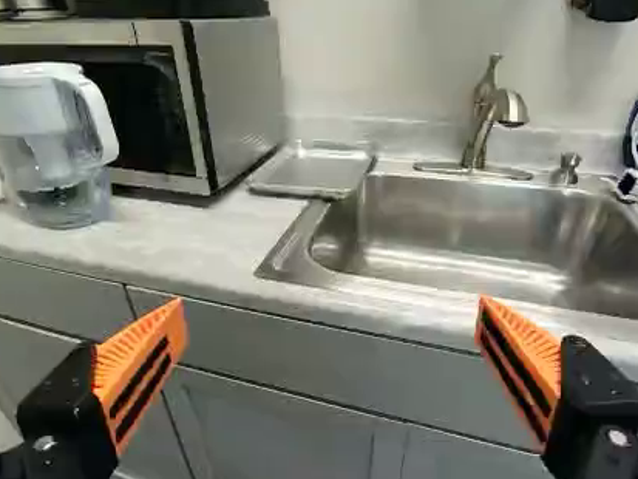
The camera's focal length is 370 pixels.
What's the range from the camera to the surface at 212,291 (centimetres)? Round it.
52
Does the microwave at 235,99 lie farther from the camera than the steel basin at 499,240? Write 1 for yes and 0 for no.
0
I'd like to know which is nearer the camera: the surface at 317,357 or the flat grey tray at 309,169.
surface at 317,357
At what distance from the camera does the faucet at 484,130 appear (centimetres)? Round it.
74
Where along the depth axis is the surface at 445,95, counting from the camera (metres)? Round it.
0.86
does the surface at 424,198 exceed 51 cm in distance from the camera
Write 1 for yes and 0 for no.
1
